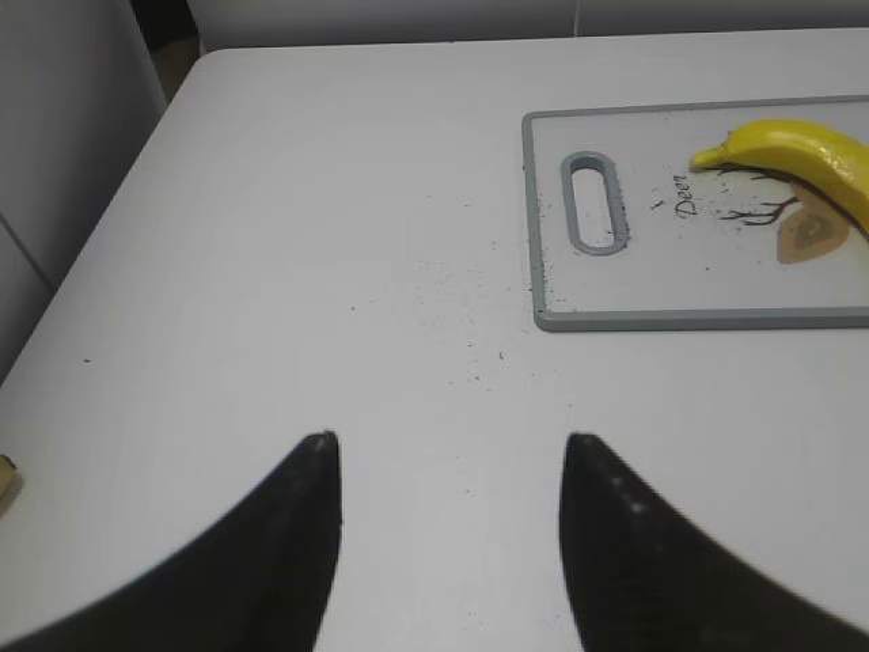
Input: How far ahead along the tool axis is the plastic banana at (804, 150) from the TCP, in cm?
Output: 36.4 cm
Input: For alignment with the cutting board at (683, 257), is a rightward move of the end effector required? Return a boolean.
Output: true
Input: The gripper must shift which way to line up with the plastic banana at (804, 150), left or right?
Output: right
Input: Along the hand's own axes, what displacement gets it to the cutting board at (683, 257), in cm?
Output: 15.7 cm to the right, 5.2 cm down, 32.2 cm forward
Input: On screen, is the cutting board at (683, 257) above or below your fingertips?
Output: above
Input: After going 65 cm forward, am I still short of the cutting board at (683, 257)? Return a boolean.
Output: false
